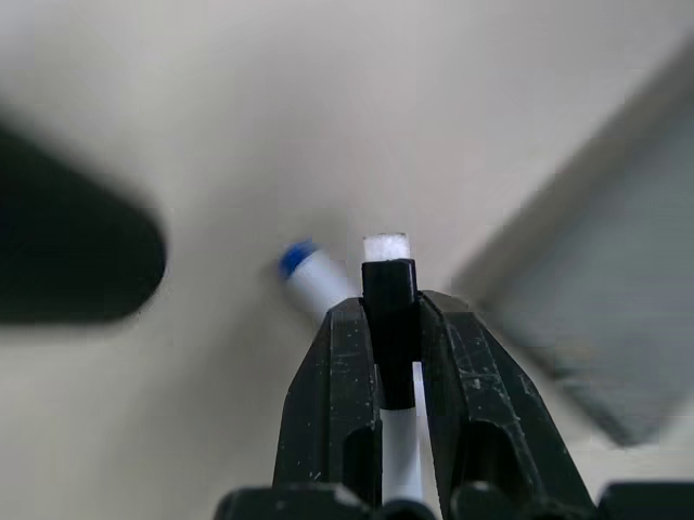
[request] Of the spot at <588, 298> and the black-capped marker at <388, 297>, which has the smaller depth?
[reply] the black-capped marker at <388, 297>
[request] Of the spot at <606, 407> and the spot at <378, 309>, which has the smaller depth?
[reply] the spot at <378, 309>
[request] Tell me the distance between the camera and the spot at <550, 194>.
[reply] about 0.154 metres
